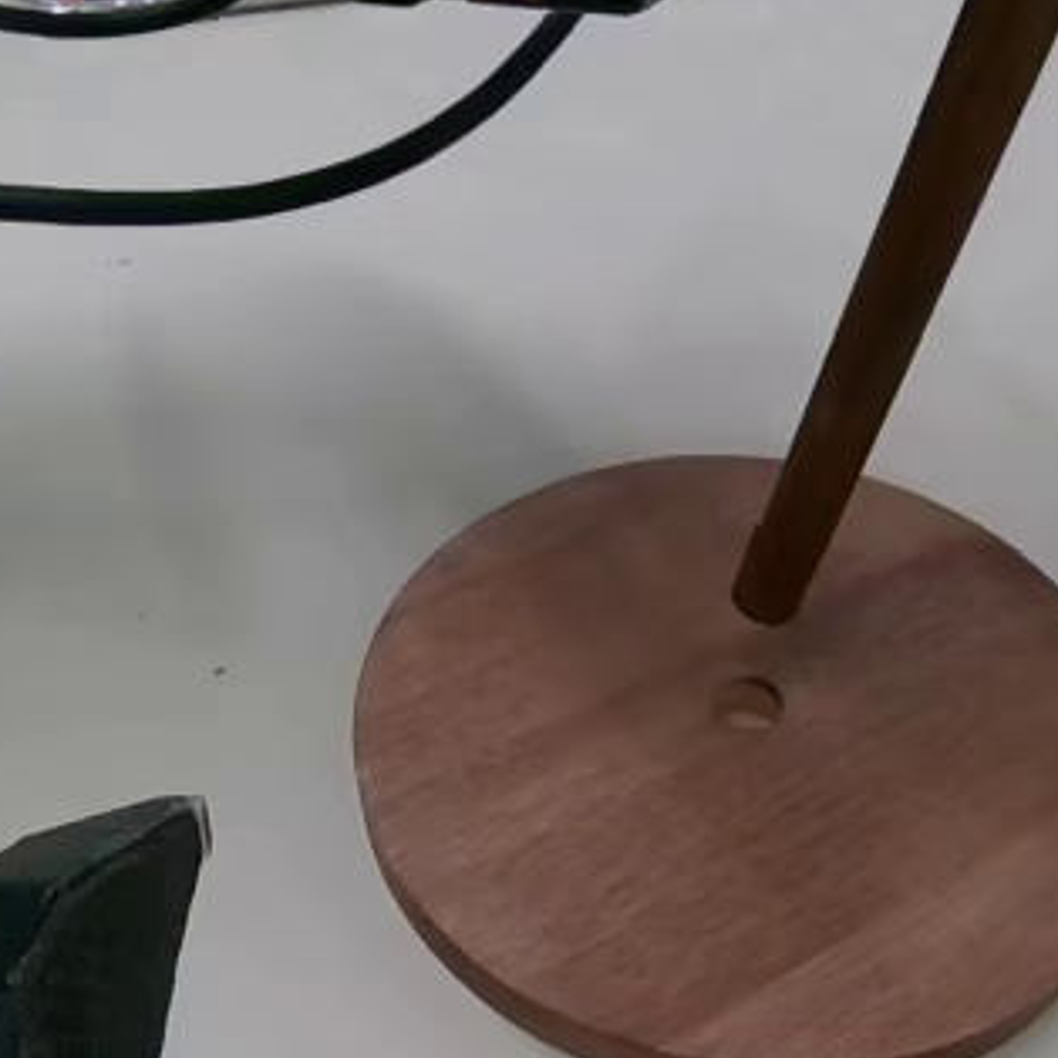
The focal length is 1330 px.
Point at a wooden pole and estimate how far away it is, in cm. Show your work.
Position in the image: (904, 291)
Edge pixels: (874, 239), (952, 272)
Apparent size = sqrt((952 - 874)^2 + (272 - 239)^2) = 85 px
Real size ≈ 1.1 cm
Depth = focal length * real size / apparent size = 1330 * 1.1 / 85 = 17.2 cm
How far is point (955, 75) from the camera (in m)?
0.160
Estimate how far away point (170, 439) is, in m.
0.307
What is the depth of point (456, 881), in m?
0.215
